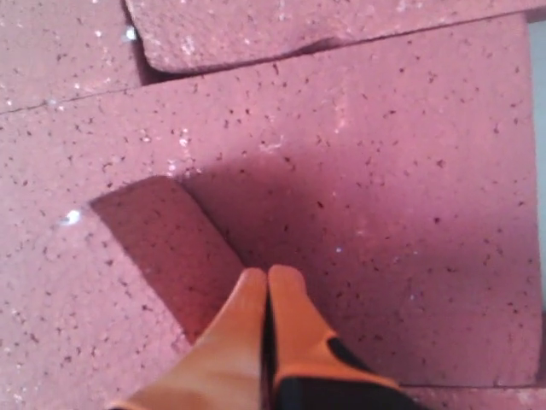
Query: I'm trying to aim at the flat brick at (384, 213) — tell me the sideways and up/down shift.
Result: Right by 39 millimeters / up by 14 millimeters
Query: How much further along its pointing direction must the tool tip go to reach the level of the flat brick at (384, 213)?
Result: Around 27 millimeters
